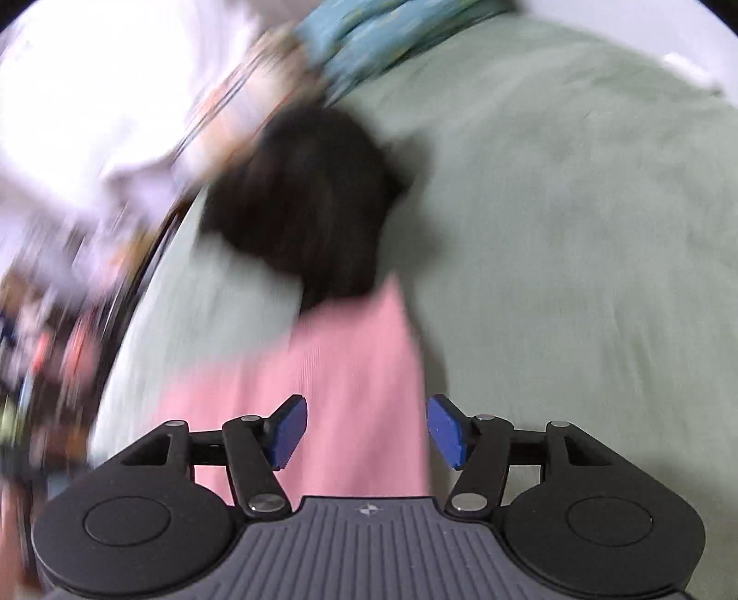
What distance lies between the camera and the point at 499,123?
0.362 m

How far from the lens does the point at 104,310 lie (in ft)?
3.329

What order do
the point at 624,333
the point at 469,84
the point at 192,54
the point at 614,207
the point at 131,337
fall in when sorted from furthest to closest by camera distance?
the point at 192,54 > the point at 131,337 > the point at 469,84 > the point at 614,207 > the point at 624,333

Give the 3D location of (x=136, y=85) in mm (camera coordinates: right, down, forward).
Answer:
(-1240, -1254, 1184)

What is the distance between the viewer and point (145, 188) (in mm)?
1873

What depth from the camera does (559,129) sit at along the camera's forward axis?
29.7cm

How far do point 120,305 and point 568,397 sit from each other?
1387 mm

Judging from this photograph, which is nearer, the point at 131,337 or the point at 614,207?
the point at 614,207

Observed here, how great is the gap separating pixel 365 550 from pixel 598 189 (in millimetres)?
309

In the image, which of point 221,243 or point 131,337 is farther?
point 131,337

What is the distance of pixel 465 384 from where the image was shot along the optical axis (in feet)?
0.718

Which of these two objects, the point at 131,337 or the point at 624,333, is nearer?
the point at 624,333

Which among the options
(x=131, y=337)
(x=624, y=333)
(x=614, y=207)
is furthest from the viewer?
(x=131, y=337)

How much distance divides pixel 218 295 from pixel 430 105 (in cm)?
48.4

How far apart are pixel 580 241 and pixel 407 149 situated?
30.9 centimetres

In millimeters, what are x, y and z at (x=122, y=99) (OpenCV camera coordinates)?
(-1379, -1244, 1244)

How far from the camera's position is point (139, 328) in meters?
0.772

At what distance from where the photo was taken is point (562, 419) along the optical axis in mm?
170

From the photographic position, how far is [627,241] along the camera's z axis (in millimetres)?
196

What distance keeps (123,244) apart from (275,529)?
1.588m

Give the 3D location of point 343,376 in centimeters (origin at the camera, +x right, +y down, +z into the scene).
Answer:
(-2.1, 4.4, 28.0)

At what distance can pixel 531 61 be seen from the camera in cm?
42.3

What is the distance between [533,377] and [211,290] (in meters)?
0.542
